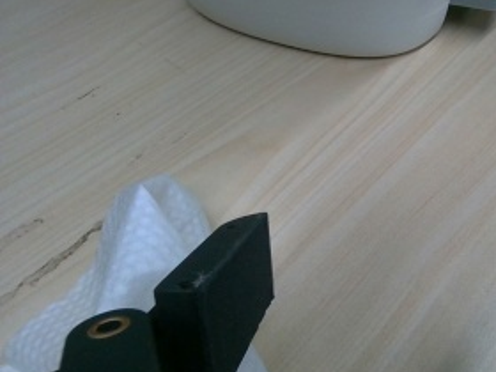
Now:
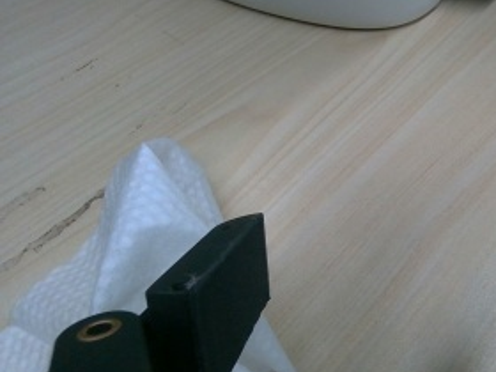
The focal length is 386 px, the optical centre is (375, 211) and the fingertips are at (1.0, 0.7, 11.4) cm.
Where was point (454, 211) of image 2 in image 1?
[454, 245]
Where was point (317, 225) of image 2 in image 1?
[316, 260]
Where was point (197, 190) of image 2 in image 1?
[195, 227]
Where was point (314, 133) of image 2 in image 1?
[314, 164]
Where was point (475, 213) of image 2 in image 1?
[476, 247]
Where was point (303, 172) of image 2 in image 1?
[302, 204]
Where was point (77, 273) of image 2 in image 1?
[72, 310]
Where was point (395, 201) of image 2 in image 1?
[395, 234]
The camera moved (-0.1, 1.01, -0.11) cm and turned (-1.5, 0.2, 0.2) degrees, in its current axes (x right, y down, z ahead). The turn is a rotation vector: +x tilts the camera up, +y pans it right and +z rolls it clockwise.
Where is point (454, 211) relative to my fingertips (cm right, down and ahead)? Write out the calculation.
Match in image 1: (454, 245)
Lens distortion: small
Without the rotation = (454, 245) rotated by (1.5, -0.2, -0.2) degrees = (453, 235)
Parallax in y = 235 - 211 = 24 px
Pixels from centre = 235 - 211 = 24 px
Depth = (focal length * move down - pixels from centre * move ahead) / parallax = (386 * 1.01 - 24 * (-0.11)) / 24 = (389.86 - (-2.64)) / 24 = 392.5 / 24 = 16.4 cm
Right of the camera = (x - centre x) * depth / focal length = (454 - 375) * 16.4 / 386 = 3.4 cm
Down from the camera = (y - centre y) * depth / focal length = (211 - 211) * 16.4 / 386 = 0.0 cm
Offset = (right, down, depth) - fingertips = (3.4, 0.0, 16.4) - (1.0, 0.7, 11.4) = (2.4, -0.7, 5.0) cm
Is that point where the fingertips would close? no
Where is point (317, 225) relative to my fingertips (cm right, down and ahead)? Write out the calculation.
Match in image 1: (316, 260)
Lens distortion: small
Without the rotation = (316, 260) rotated by (1.5, -0.2, -0.2) degrees = (315, 250)
Parallax in y = 250 - 225 = 25 px
Pixels from centre = 250 - 211 = 39 px
Depth = (focal length * move down - pixels from centre * move ahead) / parallax = (386 * 1.01 - 39 * (-0.11)) / 25 = (389.86 - (-4.29)) / 25 = 394.15 / 25 = 15.8 cm
Right of the camera = (x - centre x) * depth / focal length = (317 - 375) * 15.8 / 386 = -2.4 cm
Down from the camera = (y - centre y) * depth / focal length = (225 - 211) * 15.8 / 386 = 0.6 cm
Offset = (right, down, depth) - fingertips = (-2.4, 0.6, 15.8) - (1.0, 0.7, 11.4) = (-3.4, -0.1, 4.4) cm
Is that point where the fingertips would close? no
